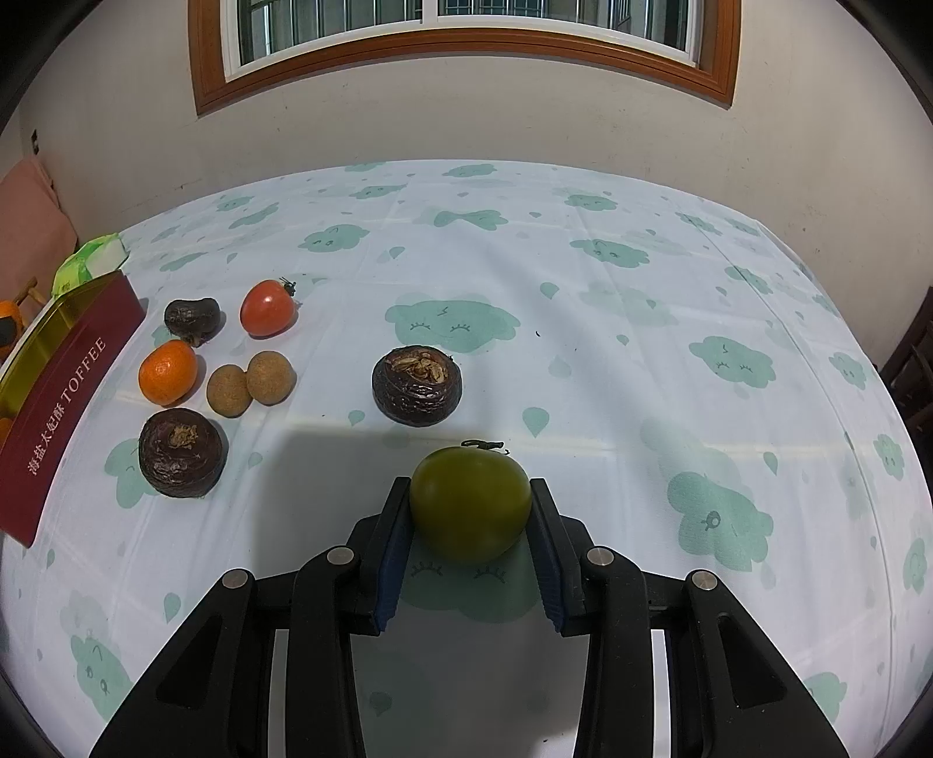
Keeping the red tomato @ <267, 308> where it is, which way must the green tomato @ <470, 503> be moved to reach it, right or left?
left
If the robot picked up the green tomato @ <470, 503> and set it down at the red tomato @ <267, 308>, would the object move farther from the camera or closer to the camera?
farther
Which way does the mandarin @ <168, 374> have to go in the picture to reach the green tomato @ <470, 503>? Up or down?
down
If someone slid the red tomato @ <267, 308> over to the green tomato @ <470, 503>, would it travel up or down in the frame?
down
